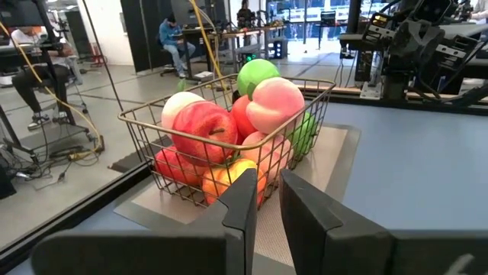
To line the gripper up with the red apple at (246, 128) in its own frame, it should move 10 mm to the left and 53 mm down.
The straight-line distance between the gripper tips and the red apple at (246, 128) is 258 mm.
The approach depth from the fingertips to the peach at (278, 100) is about 214 mm.
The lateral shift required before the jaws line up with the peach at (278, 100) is 30 mm to the right.
